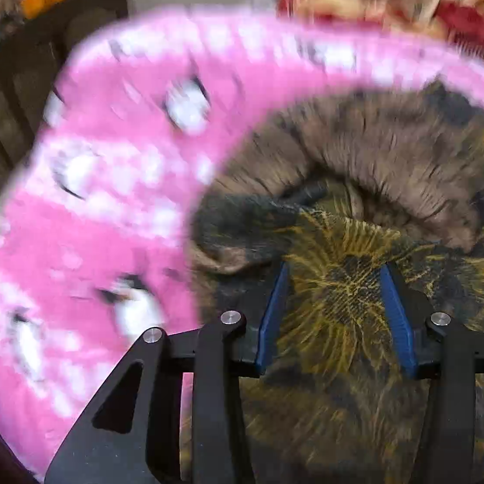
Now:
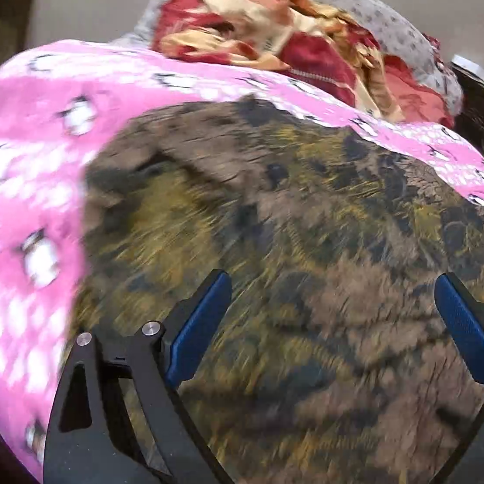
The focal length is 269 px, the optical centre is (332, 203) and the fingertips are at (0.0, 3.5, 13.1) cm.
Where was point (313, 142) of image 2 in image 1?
out of view
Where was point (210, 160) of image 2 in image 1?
[401, 181]
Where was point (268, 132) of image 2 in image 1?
[470, 140]
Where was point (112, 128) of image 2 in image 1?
[238, 128]
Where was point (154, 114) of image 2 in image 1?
[309, 104]
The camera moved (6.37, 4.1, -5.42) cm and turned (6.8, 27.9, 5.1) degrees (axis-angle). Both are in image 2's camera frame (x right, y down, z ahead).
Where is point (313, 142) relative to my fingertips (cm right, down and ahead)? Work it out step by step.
Same point in image 1: out of view, so can't triangulate
Estimated depth: about 26.2 cm
Right of the camera: about -1.9 cm
Down from the camera: about -6.1 cm
From the fingertips = (right, down, depth) - fingertips = (-1.9, -6.1, 26.2) - (0.0, 3.5, 13.1) = (-1.9, -9.6, 13.1) cm
Between the fingers? no
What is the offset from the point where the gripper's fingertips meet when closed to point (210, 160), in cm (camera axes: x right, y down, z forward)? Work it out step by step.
Same point in image 1: (401, 181)
Lens distortion: too large to triangulate
Estimated depth: about 19.9 cm
Right of the camera: about -9.8 cm
Down from the camera: about -3.5 cm
From the fingertips = (right, down, depth) - fingertips = (-9.8, -3.5, 19.9) - (0.0, 3.5, 13.1) = (-9.8, -7.0, 6.8) cm
Between the fingers? no
